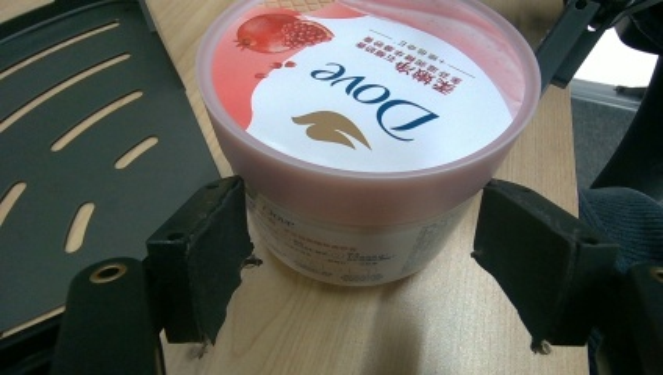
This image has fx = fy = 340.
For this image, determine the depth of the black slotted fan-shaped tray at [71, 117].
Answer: 7.6 in.
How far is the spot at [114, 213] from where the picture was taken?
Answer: 6.3 in.
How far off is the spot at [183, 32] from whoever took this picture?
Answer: 9.3 in.
